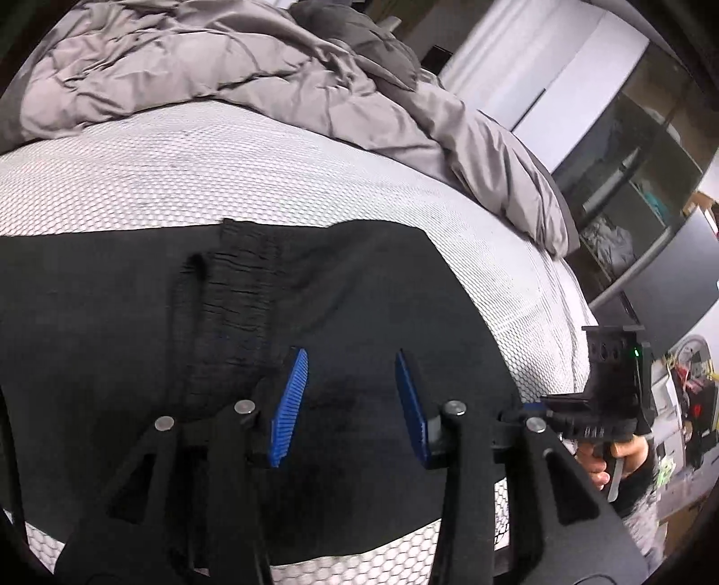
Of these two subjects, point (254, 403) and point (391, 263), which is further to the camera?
point (391, 263)

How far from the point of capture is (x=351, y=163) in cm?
47.2

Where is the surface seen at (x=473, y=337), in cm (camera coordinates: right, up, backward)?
(13.3, -5.3, -27.8)

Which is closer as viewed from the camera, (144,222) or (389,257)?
(144,222)

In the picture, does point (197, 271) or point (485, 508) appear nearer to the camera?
point (485, 508)

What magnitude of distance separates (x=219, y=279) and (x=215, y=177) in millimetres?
166

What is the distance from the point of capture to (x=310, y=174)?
381mm

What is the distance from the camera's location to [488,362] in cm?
26.4

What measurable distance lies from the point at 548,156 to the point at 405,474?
2388 millimetres

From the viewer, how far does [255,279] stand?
0.209 m

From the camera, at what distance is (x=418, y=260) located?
1.034 ft

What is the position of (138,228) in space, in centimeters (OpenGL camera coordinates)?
(-19.5, 5.5, -19.9)

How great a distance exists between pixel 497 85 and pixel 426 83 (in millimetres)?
1663

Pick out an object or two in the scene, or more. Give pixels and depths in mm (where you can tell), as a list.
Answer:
- gathered waistband (234,306): 186 mm
- grey duvet (202,59)
- pants (113,360)
- bed (270,171): 343 mm

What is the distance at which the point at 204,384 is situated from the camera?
0.462ft

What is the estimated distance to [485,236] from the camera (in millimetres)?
565

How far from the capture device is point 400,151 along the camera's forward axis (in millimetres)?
622

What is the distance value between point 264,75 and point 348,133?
23.6cm
